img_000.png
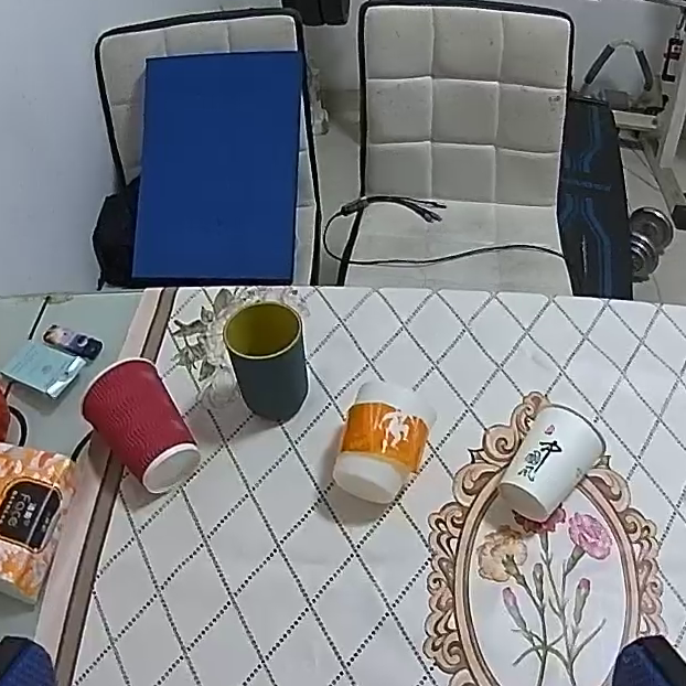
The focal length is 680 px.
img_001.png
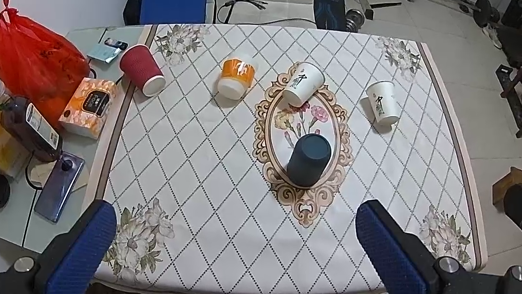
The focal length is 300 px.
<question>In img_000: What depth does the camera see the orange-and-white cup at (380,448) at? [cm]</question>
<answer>55.3 cm.</answer>
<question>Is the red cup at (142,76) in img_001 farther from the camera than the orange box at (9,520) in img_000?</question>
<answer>Yes.</answer>
